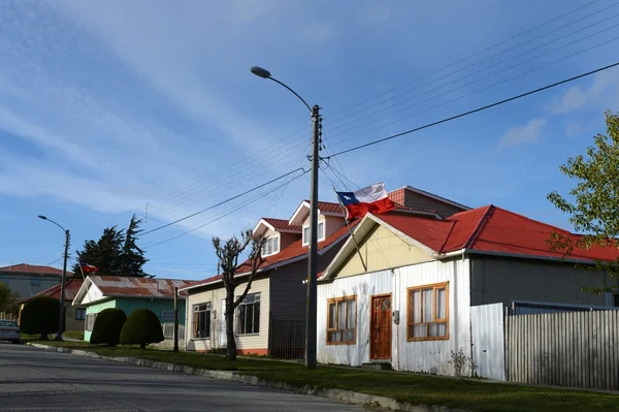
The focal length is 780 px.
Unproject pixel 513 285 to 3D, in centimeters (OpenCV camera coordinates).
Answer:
(559, 218, 2150)

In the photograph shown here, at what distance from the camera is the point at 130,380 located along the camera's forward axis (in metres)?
17.0

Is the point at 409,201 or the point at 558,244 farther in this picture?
the point at 409,201

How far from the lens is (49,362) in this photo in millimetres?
22891

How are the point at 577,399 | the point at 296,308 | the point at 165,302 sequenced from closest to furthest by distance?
the point at 577,399 < the point at 296,308 < the point at 165,302

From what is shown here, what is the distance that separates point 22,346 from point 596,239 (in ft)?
107

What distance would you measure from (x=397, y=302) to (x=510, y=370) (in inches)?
215

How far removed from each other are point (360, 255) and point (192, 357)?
7.02 metres

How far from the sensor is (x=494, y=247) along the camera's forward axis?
842 inches

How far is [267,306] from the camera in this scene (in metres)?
33.0

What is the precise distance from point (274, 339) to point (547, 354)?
1612cm

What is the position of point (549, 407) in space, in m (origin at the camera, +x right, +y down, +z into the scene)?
(3.64, 3.06, 11.91)

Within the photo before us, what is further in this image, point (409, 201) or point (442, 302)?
point (409, 201)

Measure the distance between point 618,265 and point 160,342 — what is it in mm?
28658

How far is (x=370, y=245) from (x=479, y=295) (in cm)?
576

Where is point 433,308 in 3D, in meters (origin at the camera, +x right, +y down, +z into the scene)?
(3.54, 2.91, 22.31)

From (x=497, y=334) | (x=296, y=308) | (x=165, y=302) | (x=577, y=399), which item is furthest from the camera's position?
(x=165, y=302)

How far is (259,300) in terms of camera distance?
34.1 m

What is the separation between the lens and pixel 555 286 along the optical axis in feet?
72.4

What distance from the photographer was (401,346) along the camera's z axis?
77.0ft

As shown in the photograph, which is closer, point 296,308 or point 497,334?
point 497,334

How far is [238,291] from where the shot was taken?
118 feet

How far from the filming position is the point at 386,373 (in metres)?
20.4
